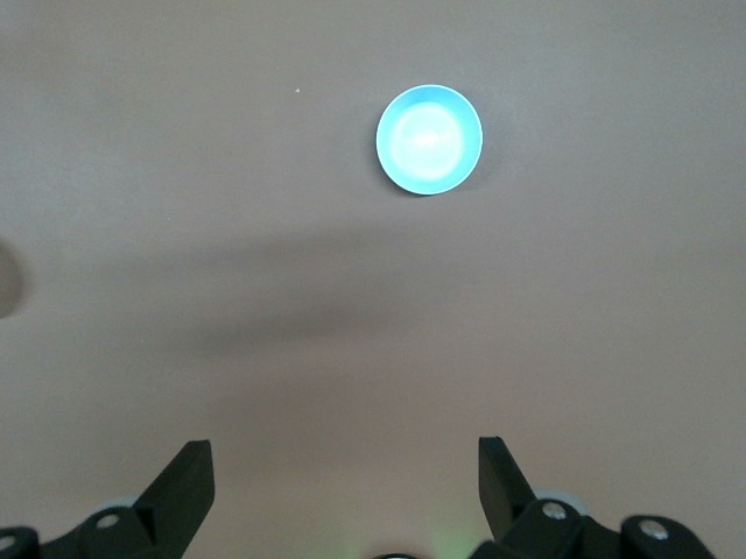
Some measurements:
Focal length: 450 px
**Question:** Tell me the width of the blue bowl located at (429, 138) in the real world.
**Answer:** 12.4 centimetres

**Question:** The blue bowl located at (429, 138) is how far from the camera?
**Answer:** 53.8 centimetres

